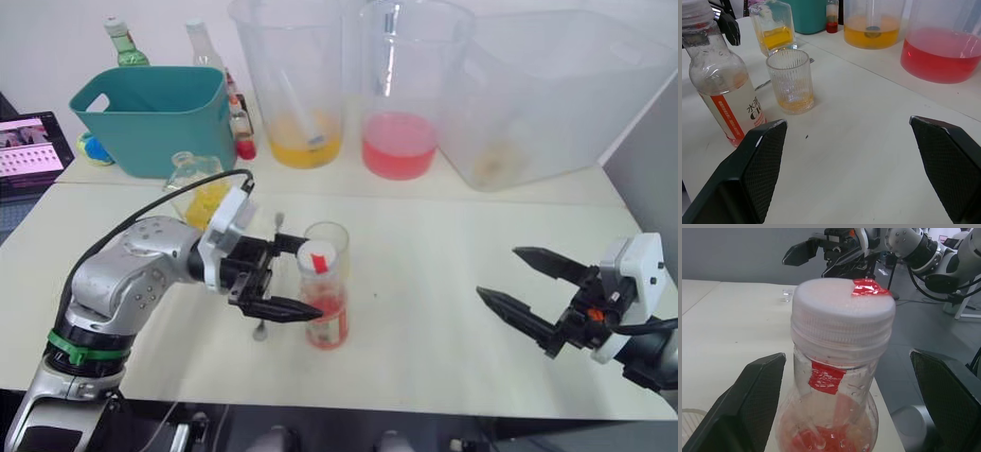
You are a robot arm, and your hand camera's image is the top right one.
- Could you check if the surface at column 784, row 47 is closer to the camera than 50in? Answer yes or no.
- Yes.
- Could you check if the surface at column 718, row 153 is closer to the camera than 20in? Answer yes or no.
- Yes.
- Could you check if the surface at column 805, row 72 is closer to the camera than 8in? Answer yes or no.
- No.
